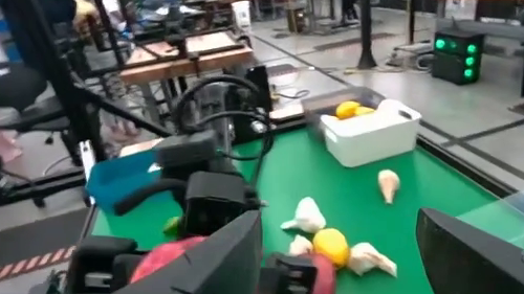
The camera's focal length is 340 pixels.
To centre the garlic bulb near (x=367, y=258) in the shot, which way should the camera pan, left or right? Right.
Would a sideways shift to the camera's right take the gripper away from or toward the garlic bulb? Toward.
